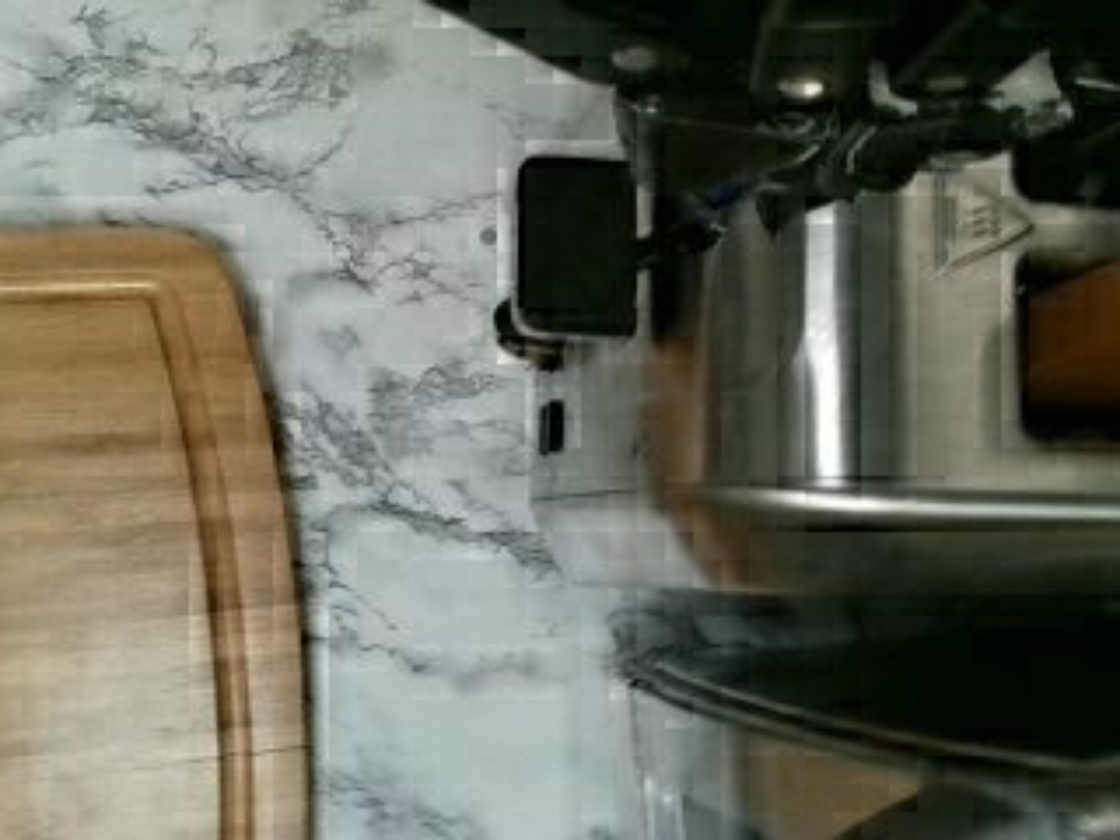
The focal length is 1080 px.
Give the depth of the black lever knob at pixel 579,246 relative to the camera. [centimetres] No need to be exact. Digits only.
23
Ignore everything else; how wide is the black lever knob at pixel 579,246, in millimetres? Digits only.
25
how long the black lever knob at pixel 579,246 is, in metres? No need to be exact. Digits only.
0.04
